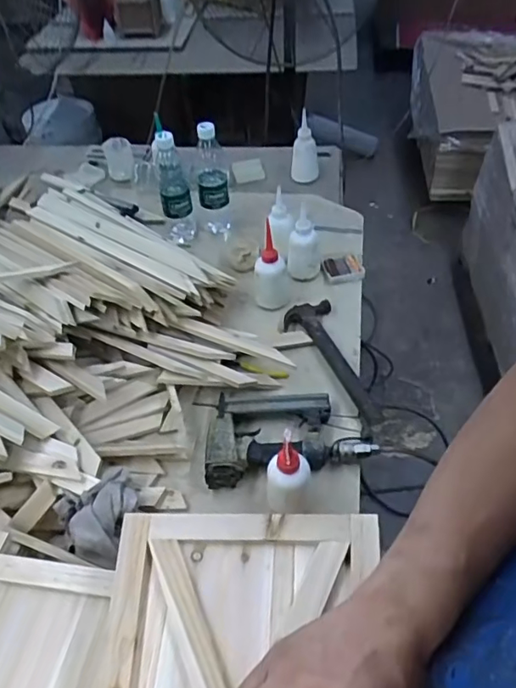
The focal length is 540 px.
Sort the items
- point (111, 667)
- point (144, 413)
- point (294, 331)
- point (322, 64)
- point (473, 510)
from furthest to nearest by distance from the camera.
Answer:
point (322, 64) → point (294, 331) → point (144, 413) → point (111, 667) → point (473, 510)

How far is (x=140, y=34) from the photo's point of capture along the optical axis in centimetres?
221.9

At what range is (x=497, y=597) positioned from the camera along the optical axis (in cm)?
35.1

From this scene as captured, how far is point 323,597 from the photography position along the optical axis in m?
0.506

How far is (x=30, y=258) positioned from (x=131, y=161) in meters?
0.493

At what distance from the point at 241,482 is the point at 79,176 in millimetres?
984

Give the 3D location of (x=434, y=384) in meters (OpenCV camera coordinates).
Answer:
(0.542, 0.124, 1.663)

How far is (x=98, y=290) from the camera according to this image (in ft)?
2.860

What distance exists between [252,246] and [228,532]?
704 millimetres

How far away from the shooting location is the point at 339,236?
1.134m

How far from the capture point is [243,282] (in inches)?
41.66

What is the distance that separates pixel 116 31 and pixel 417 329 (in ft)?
5.756

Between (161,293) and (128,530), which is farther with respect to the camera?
(161,293)

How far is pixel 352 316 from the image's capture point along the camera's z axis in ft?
3.133

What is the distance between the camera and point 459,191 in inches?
85.76

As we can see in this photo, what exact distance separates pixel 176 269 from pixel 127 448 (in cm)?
33.1

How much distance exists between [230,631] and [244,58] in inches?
69.96

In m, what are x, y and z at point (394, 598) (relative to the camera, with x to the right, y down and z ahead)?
(0.091, 0.169, 0.361)

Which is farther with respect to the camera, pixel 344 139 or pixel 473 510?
pixel 344 139

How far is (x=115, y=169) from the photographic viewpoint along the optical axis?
1.363 m

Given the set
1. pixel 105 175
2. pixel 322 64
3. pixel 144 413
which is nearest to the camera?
pixel 144 413

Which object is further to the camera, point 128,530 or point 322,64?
point 322,64

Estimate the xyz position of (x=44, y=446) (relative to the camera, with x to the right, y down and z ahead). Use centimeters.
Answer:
(-29.1, 14.0, 74.1)
